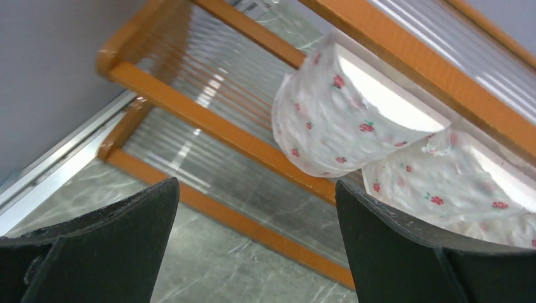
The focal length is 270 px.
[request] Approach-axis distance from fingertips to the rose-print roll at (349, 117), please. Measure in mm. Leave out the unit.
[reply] 55
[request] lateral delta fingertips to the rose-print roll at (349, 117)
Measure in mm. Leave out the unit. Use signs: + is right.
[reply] 61
